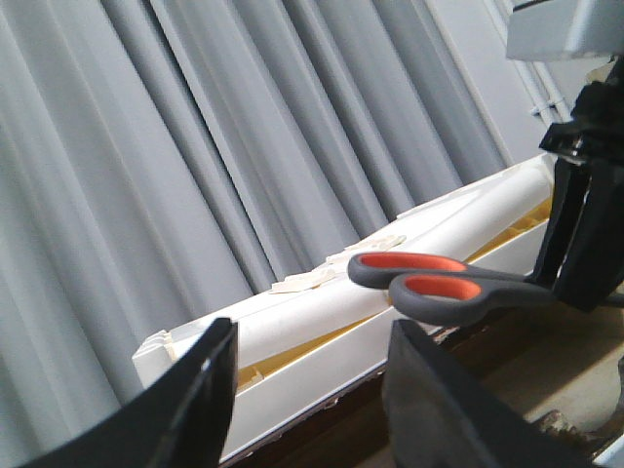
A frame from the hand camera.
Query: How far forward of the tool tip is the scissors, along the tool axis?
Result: Approx. 10.2 cm
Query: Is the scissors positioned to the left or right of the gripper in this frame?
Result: Right
